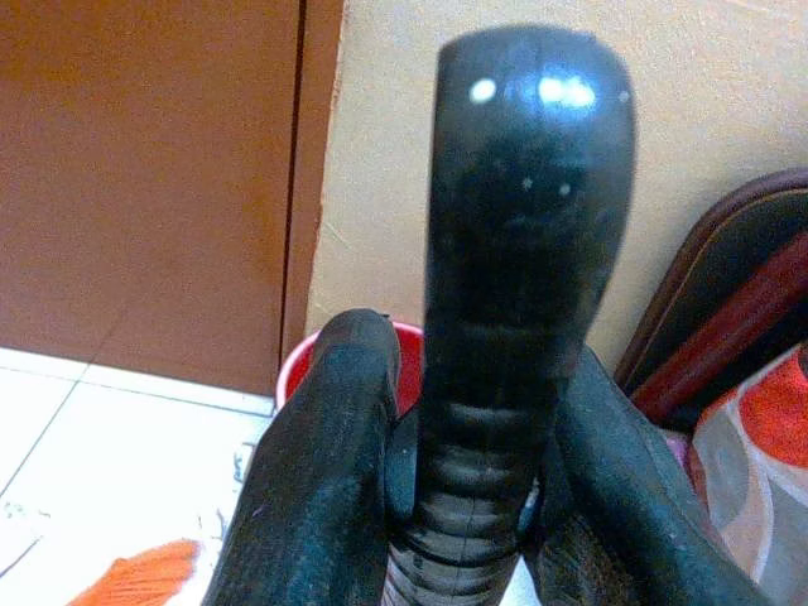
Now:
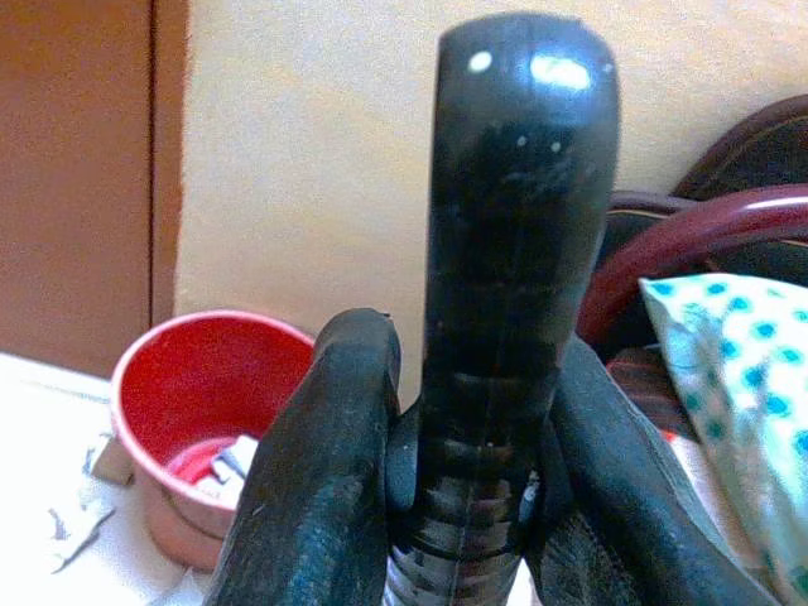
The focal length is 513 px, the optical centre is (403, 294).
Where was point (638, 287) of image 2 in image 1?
out of view
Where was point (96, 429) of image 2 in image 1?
[238, 439]
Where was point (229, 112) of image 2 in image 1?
[372, 131]
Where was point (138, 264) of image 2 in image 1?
[273, 283]
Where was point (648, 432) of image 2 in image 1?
on the gripper
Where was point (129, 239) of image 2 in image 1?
[265, 260]
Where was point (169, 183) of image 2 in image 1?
[308, 204]
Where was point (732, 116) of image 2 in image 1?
out of view
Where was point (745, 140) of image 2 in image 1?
out of view
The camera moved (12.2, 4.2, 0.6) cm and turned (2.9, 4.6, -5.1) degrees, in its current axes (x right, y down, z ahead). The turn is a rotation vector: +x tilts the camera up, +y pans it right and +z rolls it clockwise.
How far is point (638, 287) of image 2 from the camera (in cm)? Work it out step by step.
Same point in image 1: out of view, so can't triangulate
Depth ~ 46.6 cm
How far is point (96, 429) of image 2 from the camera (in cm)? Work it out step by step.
Same point in image 1: (238, 439)
Lens distortion: small
Corrected for the turn = (238, 439) rotated by (-2.9, -4.6, 5.1) degrees = (174, 455)
Disparity in x = 174 - 96 = 78 px
Pixels from centre = 174 - 403 = -229 px
Depth = (focal length * move right - pixels from centre * move ahead) / disparity = (513 * 12.2 - (-229) * 0.6) / 78 = (6258.6 - (-137.4)) / 78 = 6396 / 78 = 82.0 cm
